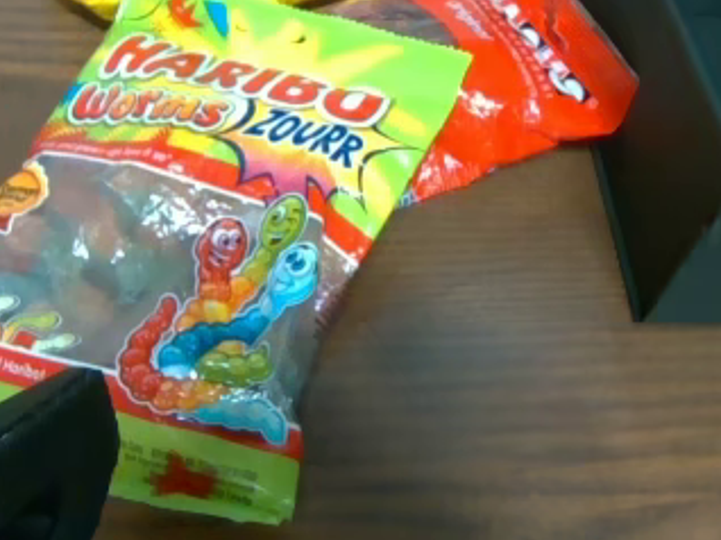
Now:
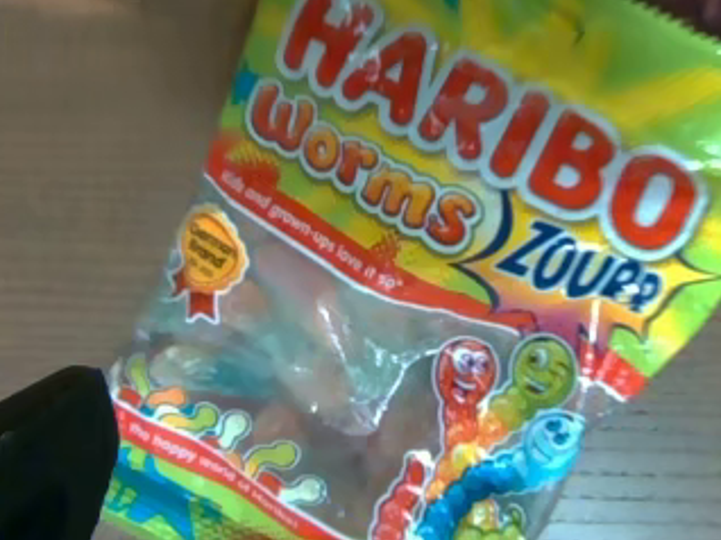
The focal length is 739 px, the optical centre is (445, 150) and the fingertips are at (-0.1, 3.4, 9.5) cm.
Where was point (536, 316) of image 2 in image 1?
[274, 179]
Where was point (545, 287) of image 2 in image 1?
[277, 140]
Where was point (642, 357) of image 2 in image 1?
[361, 216]
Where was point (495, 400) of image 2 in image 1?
[246, 267]
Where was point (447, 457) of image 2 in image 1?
[200, 302]
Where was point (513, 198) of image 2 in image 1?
[256, 101]
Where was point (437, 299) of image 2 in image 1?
[198, 166]
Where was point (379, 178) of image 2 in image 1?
[162, 102]
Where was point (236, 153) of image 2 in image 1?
[56, 133]
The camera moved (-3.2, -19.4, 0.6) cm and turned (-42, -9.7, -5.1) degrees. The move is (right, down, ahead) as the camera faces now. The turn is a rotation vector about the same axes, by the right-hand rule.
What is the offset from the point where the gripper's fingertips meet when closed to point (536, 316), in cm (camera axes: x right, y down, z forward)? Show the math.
Same point in image 1: (274, 179)
Lens distortion: small
With the camera's turn undone = (274, 179) rotated by (42, 9.7, 5.1) degrees = (404, -472)
Parallax in y = -472 − 316 = -788 px
Pixels from centre = -472 − 150 = -622 px
Depth = (focal length × move down − pixels from centre × move ahead) / parallax = (739 × (-19.4) − (-622) × 0.6) / (-788) = (-14336.6 − (-373.2)) / (-788) = -13963.4 / (-788) = 17.7 cm
Right of the camera = (x − centre x) × depth / focal length = (536 − 445) × 17.7 / 739 = 2.2 cm
Down from the camera = (y − centre y) × depth / focal length = (316 − 150) × 17.7 / 739 = 4.0 cm
Offset = (right, down, depth) − fingertips = (2.2, 4.0, 17.7) − (-0.1, 3.4, 9.5) = (2.3, 0.6, 8.2) cm
Between the fingers? no
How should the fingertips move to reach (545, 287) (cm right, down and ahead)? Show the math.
Same point in image 1: (277, 140)
Lens distortion: small
With the camera's turn undone = (277, 140) rotated by (42, 9.7, 5.1) degrees = (407, -540)
Parallax in y = -540 − 287 = -827 px
Pixels from centre = -540 − 150 = -690 px
Depth = (focal length × move down − pixels from centre × move ahead) / parallax = (739 × (-19.4) − (-690) × 0.6) / (-827) = (-14336.6 − (-414)) / (-827) = -13922.6 / (-827) = 16.8 cm
Right of the camera = (x − centre x) × depth / focal length = (545 − 445) × 16.8 / 739 = 2.3 cm
Down from the camera = (y − centre y) × depth / focal length = (287 − 150) × 16.8 / 739 = 3.1 cm
Offset = (right, down, depth) − fingertips = (2.3, 3.1, 16.8) − (-0.1, 3.4, 9.5) = (2.4, -0.3, 7.3) cm
Between the fingers? no
